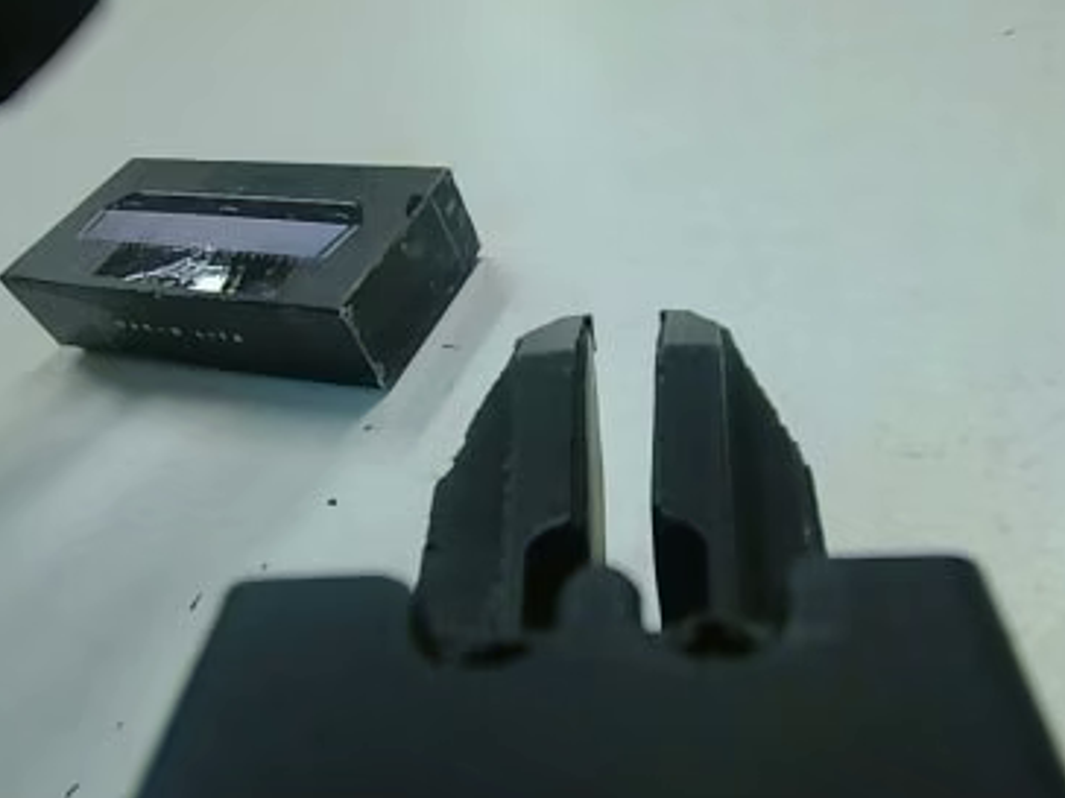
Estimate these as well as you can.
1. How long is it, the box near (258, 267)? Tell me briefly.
The physical length of the box near (258, 267) comes to roughly 12.5 centimeters.
